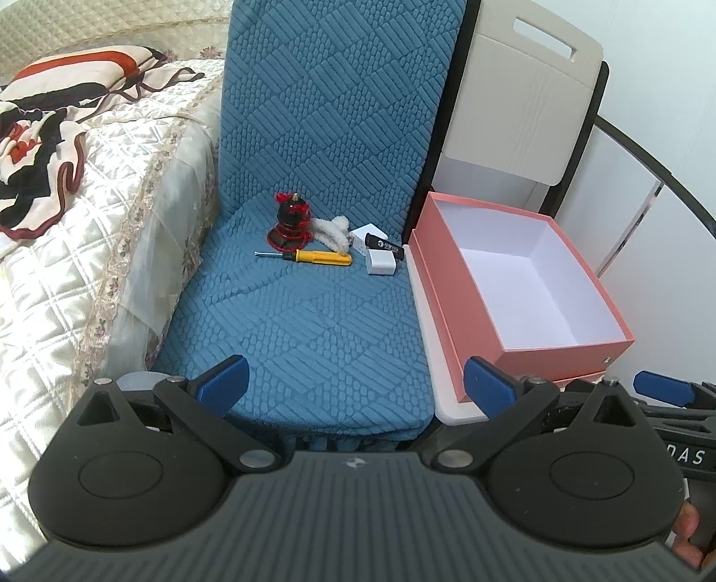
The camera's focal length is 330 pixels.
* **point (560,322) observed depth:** 57.6 centimetres
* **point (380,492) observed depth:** 5.1 centimetres
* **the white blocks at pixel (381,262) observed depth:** 56.0 centimetres
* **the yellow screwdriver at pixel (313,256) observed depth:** 55.4 centimetres
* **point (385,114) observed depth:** 50.0 centimetres
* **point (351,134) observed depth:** 52.3 centimetres
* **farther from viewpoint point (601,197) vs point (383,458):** point (601,197)
